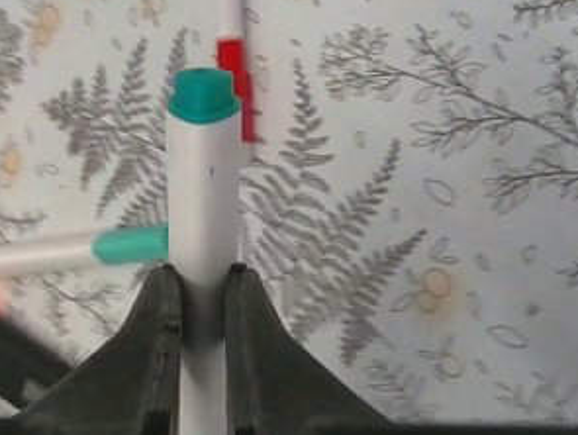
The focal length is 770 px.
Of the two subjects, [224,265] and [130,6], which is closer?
[224,265]

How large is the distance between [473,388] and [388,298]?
0.035 metres

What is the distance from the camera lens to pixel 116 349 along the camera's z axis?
0.332ft

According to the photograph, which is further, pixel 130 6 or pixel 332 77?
pixel 130 6

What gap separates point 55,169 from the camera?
295mm

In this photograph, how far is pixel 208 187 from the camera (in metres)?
0.132

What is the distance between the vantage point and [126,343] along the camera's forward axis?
0.337ft

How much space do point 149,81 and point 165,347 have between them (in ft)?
0.622

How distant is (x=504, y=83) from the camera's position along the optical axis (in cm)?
22.4

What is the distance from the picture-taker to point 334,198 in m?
0.246

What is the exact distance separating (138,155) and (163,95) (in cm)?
2.4

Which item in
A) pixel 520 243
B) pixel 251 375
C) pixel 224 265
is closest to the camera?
pixel 251 375

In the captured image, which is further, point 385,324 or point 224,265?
point 385,324

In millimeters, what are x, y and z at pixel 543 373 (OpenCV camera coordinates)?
(70, 43, 220)

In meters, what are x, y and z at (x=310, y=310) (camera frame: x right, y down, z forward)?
(0.006, 0.030, 0.250)

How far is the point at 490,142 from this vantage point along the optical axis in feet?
0.740

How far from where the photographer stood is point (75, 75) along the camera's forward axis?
29.1cm

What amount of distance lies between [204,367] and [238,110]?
0.157 ft

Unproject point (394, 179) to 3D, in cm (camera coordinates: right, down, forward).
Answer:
(3.2, -1.2, 23.8)

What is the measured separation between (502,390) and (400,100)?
0.292 ft

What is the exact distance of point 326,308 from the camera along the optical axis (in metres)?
0.248

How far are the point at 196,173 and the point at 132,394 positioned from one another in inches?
2.05

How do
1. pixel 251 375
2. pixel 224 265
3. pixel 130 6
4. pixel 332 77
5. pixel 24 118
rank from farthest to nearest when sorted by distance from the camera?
pixel 24 118 > pixel 130 6 > pixel 332 77 > pixel 224 265 > pixel 251 375
